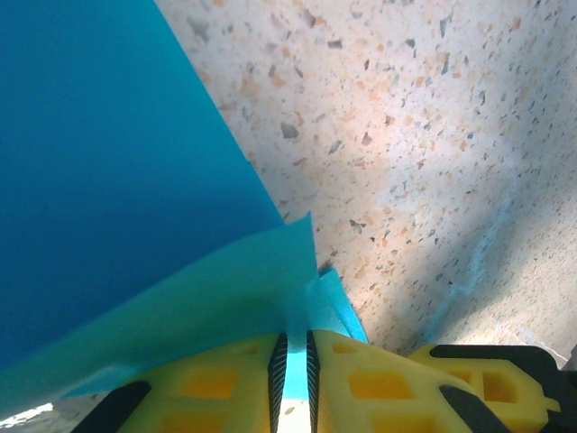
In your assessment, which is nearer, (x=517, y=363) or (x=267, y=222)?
(x=267, y=222)

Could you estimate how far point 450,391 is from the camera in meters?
0.060

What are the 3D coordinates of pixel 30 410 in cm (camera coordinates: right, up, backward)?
(-4.5, -3.4, -6.1)

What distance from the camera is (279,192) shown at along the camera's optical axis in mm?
71

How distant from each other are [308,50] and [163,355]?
0.212 feet

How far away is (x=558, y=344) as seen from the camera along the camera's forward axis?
35.7 cm

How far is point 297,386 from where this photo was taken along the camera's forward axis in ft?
0.347

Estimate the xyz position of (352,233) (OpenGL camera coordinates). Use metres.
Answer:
(0.016, -0.004, -0.090)

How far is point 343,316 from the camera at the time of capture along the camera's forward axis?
10.2cm

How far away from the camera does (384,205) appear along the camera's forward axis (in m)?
0.093

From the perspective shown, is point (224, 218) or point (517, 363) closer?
point (224, 218)

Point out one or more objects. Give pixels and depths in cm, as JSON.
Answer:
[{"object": "folded blue paper", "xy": [117, 162], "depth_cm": 5.1}]

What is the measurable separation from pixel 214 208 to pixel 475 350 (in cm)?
11.5

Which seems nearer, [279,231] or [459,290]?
[279,231]

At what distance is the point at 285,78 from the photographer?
0.202 ft

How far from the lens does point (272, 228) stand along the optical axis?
0.073 meters

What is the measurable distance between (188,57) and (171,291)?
0.040m

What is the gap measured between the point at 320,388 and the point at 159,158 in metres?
0.049
